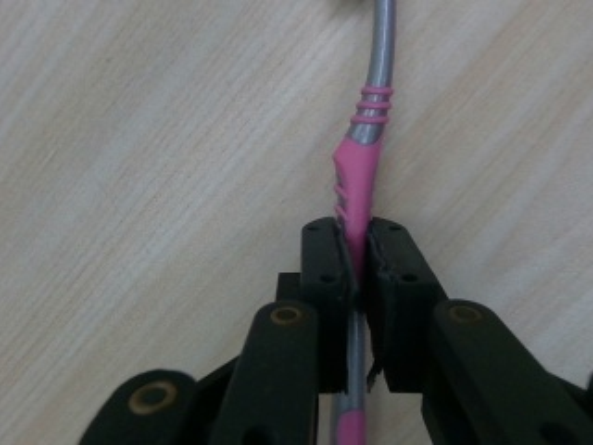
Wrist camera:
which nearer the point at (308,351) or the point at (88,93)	the point at (308,351)
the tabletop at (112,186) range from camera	4.7 inches
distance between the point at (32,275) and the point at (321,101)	4.0 inches
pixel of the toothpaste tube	can't see any toothpaste tube
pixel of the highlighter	not in view
